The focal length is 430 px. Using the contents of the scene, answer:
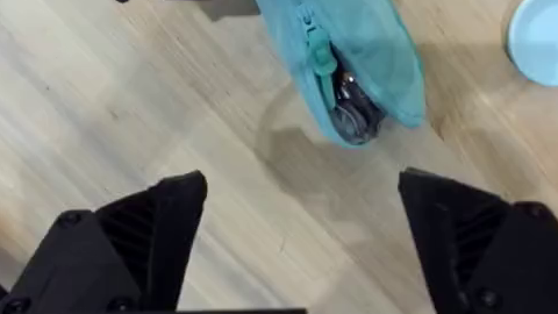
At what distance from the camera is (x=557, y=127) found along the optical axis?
1.144ft

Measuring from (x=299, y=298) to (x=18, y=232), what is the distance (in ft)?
0.984

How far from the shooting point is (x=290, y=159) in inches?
15.45

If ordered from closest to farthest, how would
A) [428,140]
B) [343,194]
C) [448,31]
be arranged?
1. [448,31]
2. [428,140]
3. [343,194]

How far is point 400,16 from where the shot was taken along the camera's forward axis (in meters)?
0.346

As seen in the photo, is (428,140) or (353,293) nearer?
(428,140)

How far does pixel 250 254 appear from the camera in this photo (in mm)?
423

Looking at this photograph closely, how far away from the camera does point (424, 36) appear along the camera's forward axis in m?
0.348

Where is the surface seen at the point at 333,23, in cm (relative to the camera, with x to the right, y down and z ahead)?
(3.5, -8.6, 27.2)

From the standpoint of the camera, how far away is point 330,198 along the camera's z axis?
0.396m

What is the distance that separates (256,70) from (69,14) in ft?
0.577

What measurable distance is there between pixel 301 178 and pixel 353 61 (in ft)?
0.483

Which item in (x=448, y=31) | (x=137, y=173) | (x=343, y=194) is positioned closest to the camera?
(x=448, y=31)

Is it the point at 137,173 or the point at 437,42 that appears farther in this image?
the point at 137,173

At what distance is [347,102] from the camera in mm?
312

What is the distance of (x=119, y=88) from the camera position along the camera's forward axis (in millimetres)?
400

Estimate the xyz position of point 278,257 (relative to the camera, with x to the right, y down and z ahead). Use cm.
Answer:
(0.0, 9.9, 42.0)

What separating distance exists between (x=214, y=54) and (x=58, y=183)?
20.8cm

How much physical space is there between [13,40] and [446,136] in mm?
404

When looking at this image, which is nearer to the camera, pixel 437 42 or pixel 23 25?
pixel 437 42

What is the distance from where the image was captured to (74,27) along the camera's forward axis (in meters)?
0.392

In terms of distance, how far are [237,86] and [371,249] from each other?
19.7 centimetres

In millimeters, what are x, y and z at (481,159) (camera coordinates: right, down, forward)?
(178, 3, 365)
